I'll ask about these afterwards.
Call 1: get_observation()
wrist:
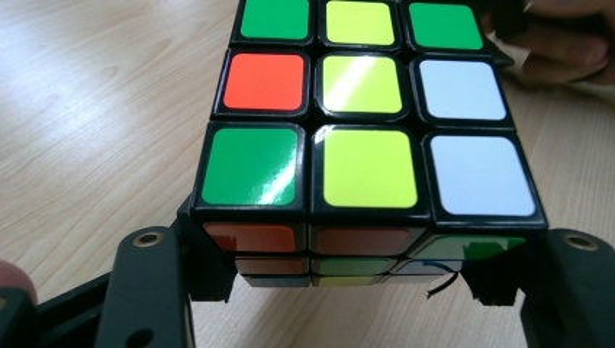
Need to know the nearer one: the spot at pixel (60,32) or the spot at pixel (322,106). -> Out of the spot at pixel (60,32) and the spot at pixel (322,106), closest to the camera is the spot at pixel (322,106).
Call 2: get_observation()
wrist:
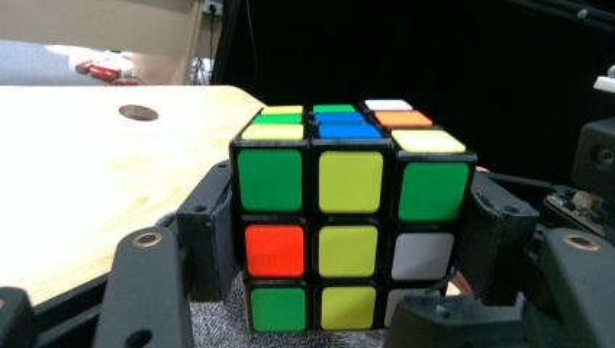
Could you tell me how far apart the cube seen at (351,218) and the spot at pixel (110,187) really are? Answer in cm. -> Measured in 3D, the distance from the cube seen at (351,218) to the spot at pixel (110,187) is 28.3 centimeters.
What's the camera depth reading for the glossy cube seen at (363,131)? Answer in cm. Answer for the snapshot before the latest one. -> The glossy cube seen at (363,131) appears at a camera distance of 6.8 centimeters.
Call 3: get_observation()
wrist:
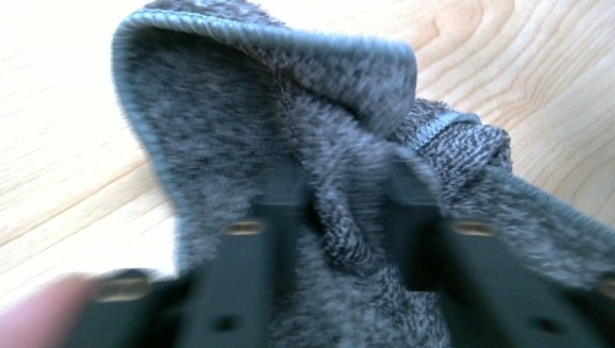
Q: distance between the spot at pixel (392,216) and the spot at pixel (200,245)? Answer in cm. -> The Euclidean distance from the spot at pixel (392,216) to the spot at pixel (200,245) measures 5.6 centimeters.
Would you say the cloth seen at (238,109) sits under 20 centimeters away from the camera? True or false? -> true
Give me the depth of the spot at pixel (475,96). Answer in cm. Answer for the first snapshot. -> The camera sees the spot at pixel (475,96) at a depth of 7.3 centimeters.
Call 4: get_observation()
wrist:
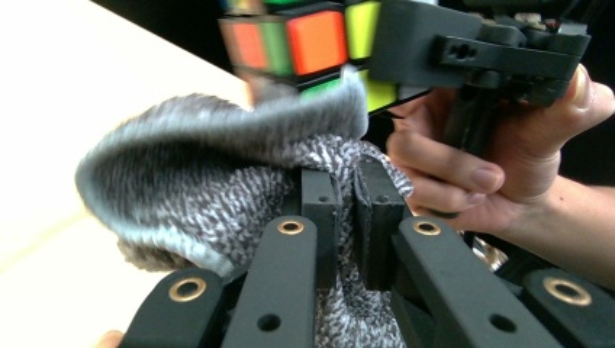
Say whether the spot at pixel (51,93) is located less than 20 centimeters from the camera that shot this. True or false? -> false
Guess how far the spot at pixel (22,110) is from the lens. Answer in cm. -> The spot at pixel (22,110) appears at a camera distance of 22.6 centimeters.
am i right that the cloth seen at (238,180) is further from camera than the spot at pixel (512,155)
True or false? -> false
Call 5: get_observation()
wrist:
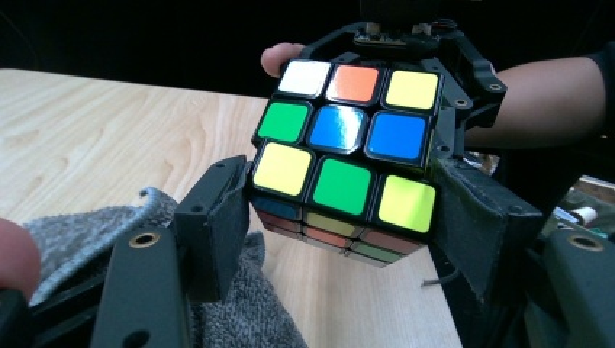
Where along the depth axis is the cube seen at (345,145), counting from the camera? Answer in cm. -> In camera coordinates, the cube seen at (345,145) has a depth of 10.8 centimeters.
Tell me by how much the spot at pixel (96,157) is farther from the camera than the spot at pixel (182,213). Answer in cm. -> The front-to-back separation from the spot at pixel (182,213) back to the spot at pixel (96,157) is 24.9 centimeters.
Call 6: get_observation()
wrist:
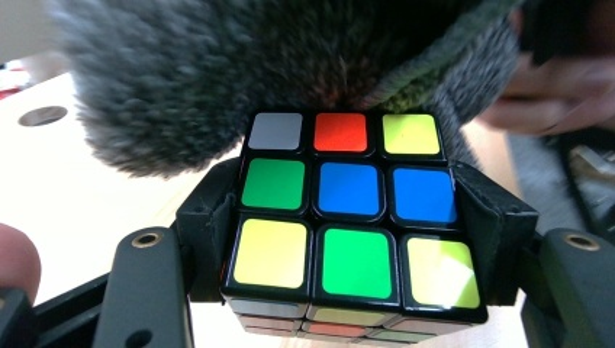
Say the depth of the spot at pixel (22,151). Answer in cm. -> From where the picture was taken, the spot at pixel (22,151) is about 31.3 centimeters away.
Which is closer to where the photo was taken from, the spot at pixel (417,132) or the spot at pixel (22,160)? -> Out of the spot at pixel (417,132) and the spot at pixel (22,160), closest to the camera is the spot at pixel (417,132).
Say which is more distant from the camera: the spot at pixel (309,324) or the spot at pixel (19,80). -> Checking the spot at pixel (309,324) against the spot at pixel (19,80), the farther from the camera turns out to be the spot at pixel (19,80).
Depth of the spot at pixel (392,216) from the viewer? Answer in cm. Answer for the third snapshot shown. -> The spot at pixel (392,216) lies at roughly 8.5 centimeters from the camera.
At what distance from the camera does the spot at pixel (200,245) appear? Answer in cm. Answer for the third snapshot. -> The spot at pixel (200,245) lies at roughly 9.3 centimeters from the camera.
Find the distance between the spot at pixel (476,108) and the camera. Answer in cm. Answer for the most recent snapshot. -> The z-distance from the camera to the spot at pixel (476,108) is 13.5 centimeters.
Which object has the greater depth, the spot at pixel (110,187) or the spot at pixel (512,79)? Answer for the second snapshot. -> Given the spot at pixel (110,187) and the spot at pixel (512,79), the farther one from the lens is the spot at pixel (512,79).
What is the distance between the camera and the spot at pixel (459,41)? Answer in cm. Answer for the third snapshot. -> The image puts the spot at pixel (459,41) at a depth of 19.4 centimeters.
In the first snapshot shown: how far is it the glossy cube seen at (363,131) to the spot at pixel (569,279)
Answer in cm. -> Straight-line distance, the glossy cube seen at (363,131) to the spot at pixel (569,279): 4.7 centimeters.
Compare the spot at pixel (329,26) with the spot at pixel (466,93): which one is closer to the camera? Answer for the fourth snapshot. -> Of the spot at pixel (329,26) and the spot at pixel (466,93), the lower depth value goes to the spot at pixel (329,26).
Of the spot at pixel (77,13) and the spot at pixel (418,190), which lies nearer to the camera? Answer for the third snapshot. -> Of the two, the spot at pixel (77,13) and the spot at pixel (418,190), the one nearest the camera is the spot at pixel (418,190).
